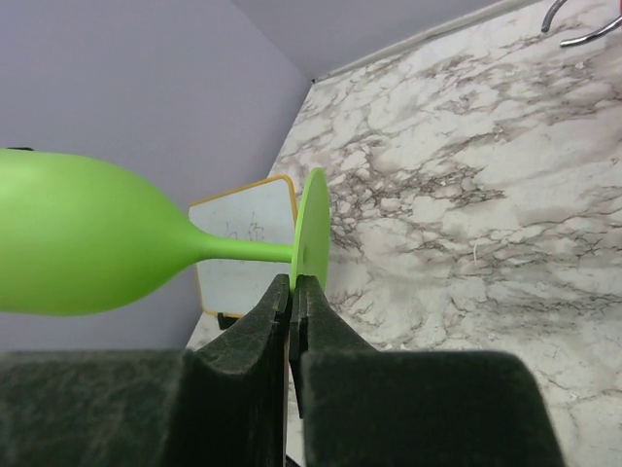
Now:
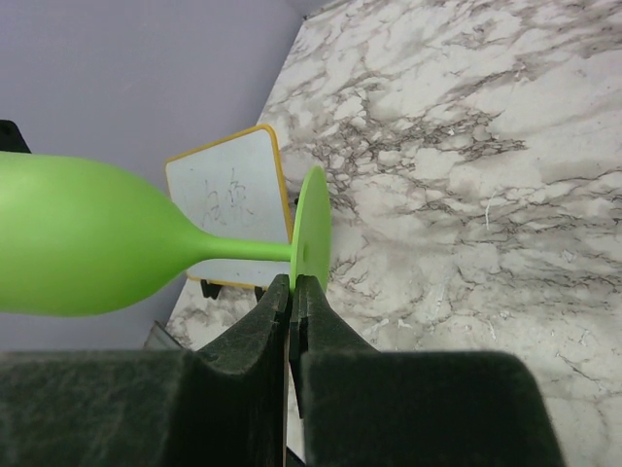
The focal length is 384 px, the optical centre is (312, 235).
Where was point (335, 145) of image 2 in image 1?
[342, 193]
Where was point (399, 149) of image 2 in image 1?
[399, 196]
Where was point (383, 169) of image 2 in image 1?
[385, 214]
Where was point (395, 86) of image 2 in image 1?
[394, 142]
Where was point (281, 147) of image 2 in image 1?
[295, 194]
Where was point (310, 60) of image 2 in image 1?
[319, 118]
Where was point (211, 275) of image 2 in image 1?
[227, 308]
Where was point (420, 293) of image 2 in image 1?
[419, 320]
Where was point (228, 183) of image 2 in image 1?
[248, 225]
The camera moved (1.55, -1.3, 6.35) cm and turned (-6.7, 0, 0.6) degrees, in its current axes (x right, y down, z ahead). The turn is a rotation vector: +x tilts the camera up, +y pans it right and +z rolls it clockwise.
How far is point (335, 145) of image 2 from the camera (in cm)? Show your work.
Same point in image 1: (342, 193)
Lens distortion: small
With the camera's turn undone = (342, 193) rotated by (6.7, 0, -0.6) degrees = (342, 146)
Disparity in x = 342 - 335 = 7 px, too small to triangulate
Estimated depth ≈ 57.6 cm
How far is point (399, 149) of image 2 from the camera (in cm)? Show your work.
Same point in image 1: (399, 196)
Lens distortion: small
With the camera's turn undone = (399, 196) rotated by (6.7, 0, -0.6) degrees = (400, 149)
Disparity in x = 400 - 399 = 1 px, too small to triangulate
Estimated depth ≈ 48.1 cm
